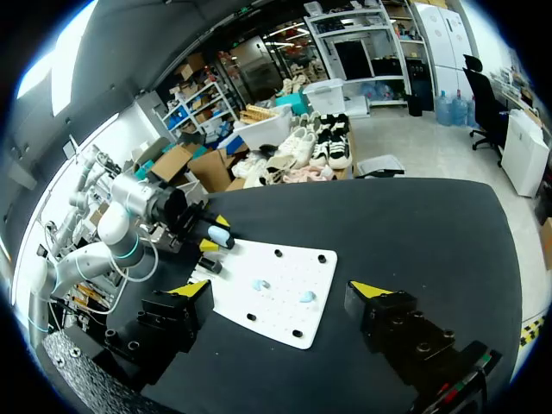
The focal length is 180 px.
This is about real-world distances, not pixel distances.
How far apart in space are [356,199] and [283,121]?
3.243 ft

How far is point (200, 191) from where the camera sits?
0.554 meters

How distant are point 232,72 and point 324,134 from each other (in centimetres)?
304.4

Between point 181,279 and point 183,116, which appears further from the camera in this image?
point 183,116

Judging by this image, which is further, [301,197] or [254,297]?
[301,197]

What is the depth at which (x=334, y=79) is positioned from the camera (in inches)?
47.38

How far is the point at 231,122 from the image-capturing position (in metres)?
3.213

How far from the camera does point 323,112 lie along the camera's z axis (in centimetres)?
118.9

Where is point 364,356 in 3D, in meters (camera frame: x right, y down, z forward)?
(0.107, 0.179, 0.162)

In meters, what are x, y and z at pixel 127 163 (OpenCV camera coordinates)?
(-3.231, -1.123, 2.722)

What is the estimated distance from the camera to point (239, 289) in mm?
299

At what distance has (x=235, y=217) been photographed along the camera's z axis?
1.508ft

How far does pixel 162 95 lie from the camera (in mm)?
3443

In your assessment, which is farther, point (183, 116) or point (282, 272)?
point (183, 116)

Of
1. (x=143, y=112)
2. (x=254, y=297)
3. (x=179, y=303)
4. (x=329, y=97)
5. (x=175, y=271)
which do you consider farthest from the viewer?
(x=143, y=112)

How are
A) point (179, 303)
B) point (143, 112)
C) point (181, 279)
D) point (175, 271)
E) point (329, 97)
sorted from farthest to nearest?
point (143, 112), point (329, 97), point (175, 271), point (181, 279), point (179, 303)

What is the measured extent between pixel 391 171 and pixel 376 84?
76.92 inches

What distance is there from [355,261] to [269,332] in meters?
0.169

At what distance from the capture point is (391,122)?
1.893 m

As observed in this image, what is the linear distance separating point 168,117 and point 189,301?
5.228 meters

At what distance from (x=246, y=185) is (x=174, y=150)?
2.904 ft

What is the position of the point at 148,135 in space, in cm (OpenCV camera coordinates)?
(-336.4, -207.1, 343.9)

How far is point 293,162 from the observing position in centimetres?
87.3
